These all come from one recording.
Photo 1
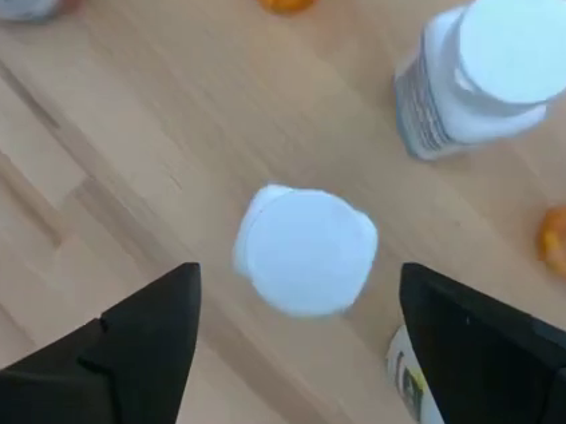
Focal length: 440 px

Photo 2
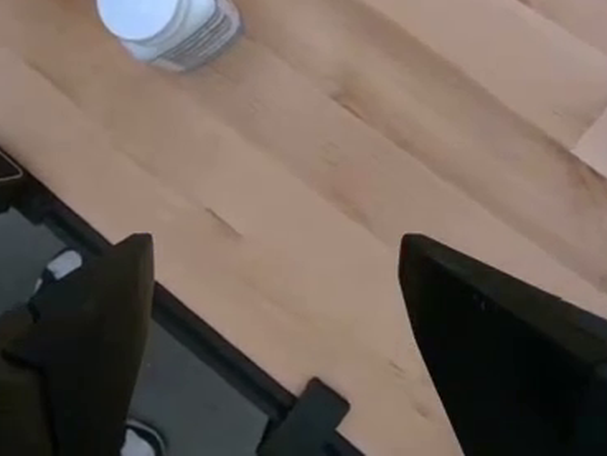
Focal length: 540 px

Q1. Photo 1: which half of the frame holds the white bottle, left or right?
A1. right

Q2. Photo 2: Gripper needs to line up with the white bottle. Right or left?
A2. left

